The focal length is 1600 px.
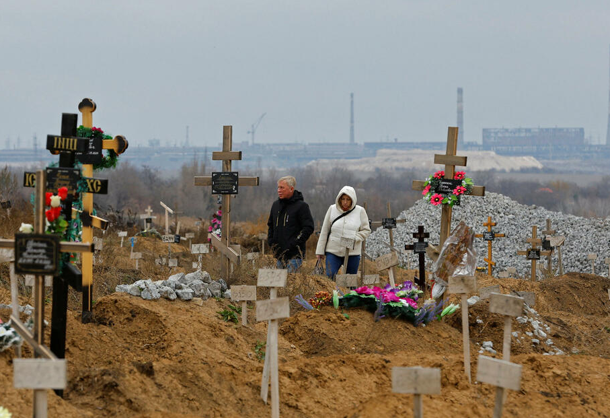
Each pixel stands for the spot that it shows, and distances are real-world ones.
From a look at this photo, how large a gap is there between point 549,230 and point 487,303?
18241mm

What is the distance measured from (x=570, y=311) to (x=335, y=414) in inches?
522

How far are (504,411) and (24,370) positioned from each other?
195 inches

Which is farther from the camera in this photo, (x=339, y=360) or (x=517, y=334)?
(x=517, y=334)

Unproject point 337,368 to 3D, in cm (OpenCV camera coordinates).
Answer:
(27, 130, 1305)

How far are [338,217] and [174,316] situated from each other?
512 centimetres

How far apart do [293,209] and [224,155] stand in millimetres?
1313

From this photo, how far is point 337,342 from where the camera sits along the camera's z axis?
15.2 metres

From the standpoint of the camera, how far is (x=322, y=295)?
56.6 feet

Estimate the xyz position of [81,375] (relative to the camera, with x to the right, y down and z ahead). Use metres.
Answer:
(-1.55, 1.16, 11.09)

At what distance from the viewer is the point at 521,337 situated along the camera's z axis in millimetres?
17187

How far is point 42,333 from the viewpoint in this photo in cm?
985

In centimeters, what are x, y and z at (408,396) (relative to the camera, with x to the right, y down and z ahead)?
(72, 130, 1110)

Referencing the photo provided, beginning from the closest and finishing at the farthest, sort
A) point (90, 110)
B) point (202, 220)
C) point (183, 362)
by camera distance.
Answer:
point (183, 362) → point (90, 110) → point (202, 220)

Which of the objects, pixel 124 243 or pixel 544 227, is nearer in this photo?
pixel 124 243

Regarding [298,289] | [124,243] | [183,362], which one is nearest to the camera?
[183,362]

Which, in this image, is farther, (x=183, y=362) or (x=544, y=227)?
(x=544, y=227)

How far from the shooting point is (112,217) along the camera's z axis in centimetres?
4537

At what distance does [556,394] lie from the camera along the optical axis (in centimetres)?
1271

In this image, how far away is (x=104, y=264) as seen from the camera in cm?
2488

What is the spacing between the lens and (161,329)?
46.2 ft

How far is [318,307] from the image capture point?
17.2 meters

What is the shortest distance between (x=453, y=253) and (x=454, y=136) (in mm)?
3932
